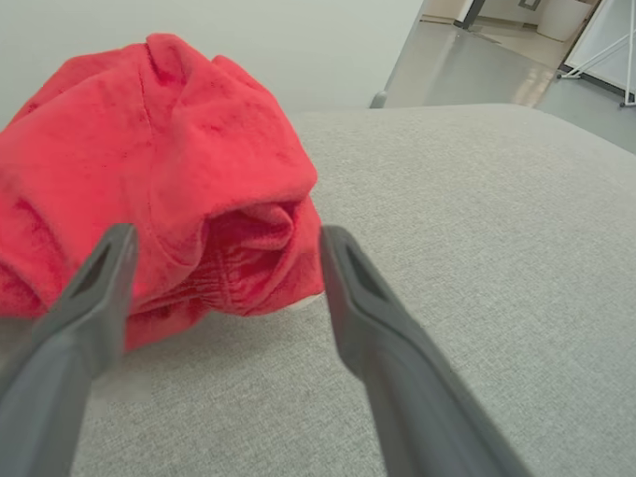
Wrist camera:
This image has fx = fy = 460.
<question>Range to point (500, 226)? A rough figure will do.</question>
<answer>Somewhere near 16 in.</answer>
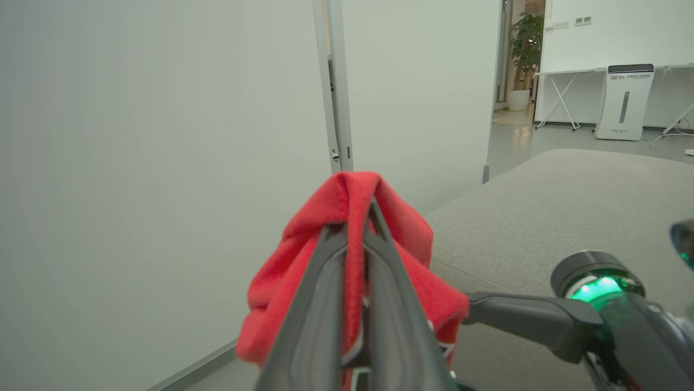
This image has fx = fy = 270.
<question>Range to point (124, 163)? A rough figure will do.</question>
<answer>Somewhere near 17 in.</answer>
